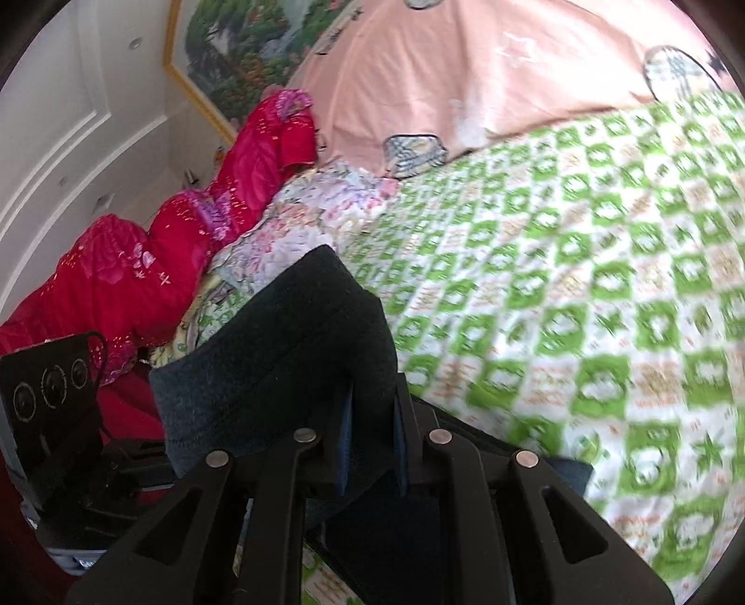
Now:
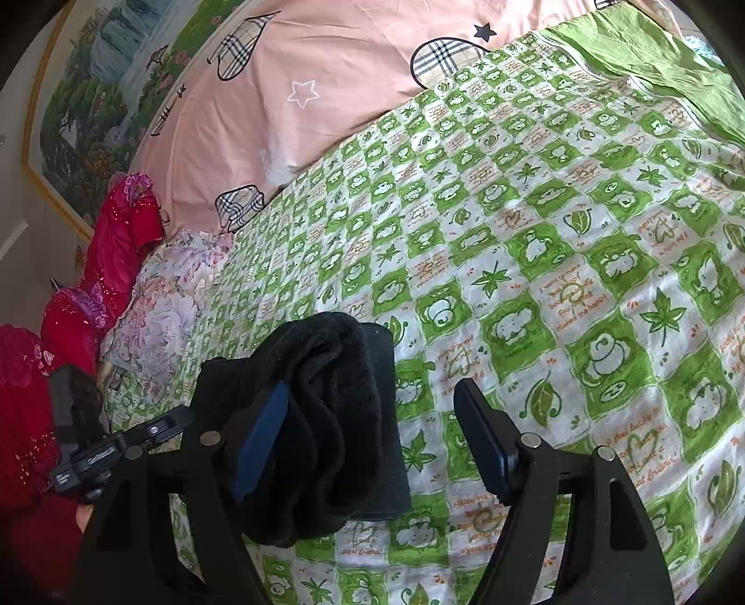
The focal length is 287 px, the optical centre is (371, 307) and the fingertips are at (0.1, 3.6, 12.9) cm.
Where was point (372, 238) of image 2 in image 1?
[590, 281]
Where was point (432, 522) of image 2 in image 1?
out of view
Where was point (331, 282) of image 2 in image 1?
[527, 316]
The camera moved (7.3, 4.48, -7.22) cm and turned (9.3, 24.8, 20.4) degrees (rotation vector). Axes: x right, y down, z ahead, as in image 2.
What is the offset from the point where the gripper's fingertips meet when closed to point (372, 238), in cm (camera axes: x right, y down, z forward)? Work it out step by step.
Match in image 1: (590, 281)
Lens distortion: too large to triangulate
Depth ≈ 31.3 cm
Right of the camera ≈ 0.1 cm
Down from the camera ≈ -7.7 cm
Offset = (right, down, depth) - fingertips = (0.1, -7.7, 31.3) - (0.1, 3.6, 12.9) = (0.0, -11.3, 18.4) cm
Between the fingers? no
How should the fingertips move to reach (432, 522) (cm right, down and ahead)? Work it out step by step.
Match in image 1: out of view, so can't triangulate
Depth ≈ 11.7 cm
Right of the camera ≈ 3.3 cm
Down from the camera ≈ 11.4 cm
Offset = (right, down, depth) - fingertips = (3.3, 11.4, 11.7) - (0.1, 3.6, 12.9) = (3.2, 7.8, -1.2) cm
Between the fingers? no
